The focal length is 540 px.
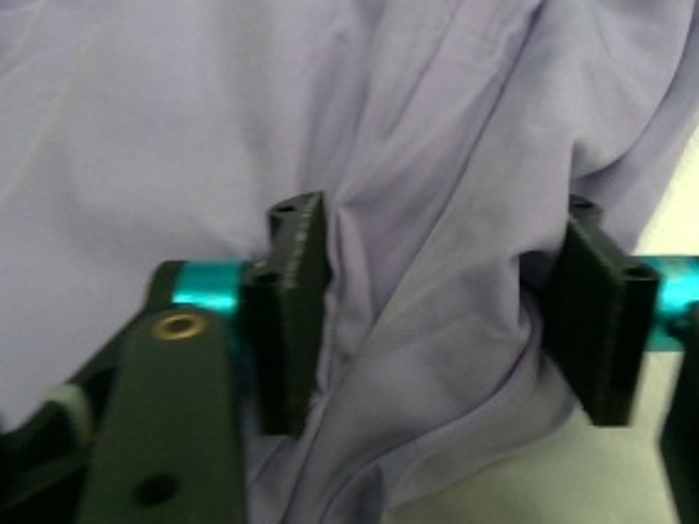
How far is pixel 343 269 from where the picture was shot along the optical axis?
0.098 m

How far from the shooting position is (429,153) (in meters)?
0.102

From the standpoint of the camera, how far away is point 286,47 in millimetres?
118

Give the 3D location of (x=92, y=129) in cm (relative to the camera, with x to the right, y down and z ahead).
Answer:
(-5.7, -3.0, 12.2)

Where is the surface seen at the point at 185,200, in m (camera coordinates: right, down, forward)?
(-0.032, -0.012, 0.109)

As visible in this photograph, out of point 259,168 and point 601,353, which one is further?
point 259,168

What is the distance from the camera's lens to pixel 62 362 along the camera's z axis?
0.104 meters

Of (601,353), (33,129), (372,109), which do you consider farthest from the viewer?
(33,129)

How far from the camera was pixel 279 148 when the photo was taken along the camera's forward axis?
0.109 meters

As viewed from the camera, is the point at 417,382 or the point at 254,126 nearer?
the point at 417,382

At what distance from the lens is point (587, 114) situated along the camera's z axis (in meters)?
0.096

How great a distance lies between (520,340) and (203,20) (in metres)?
0.106

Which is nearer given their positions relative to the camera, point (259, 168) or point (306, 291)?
point (306, 291)

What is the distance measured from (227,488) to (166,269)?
4.4cm

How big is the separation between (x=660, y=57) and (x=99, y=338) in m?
0.126

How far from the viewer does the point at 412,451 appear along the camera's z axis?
0.268 ft

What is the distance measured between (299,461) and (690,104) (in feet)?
0.335

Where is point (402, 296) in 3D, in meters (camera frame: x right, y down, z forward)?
(0.009, 0.006, 0.092)

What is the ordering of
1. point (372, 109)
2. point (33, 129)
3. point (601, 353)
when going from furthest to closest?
point (33, 129) > point (372, 109) > point (601, 353)

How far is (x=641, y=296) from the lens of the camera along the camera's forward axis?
0.222 feet

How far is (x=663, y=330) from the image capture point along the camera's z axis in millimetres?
73

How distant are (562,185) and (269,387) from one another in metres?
0.057
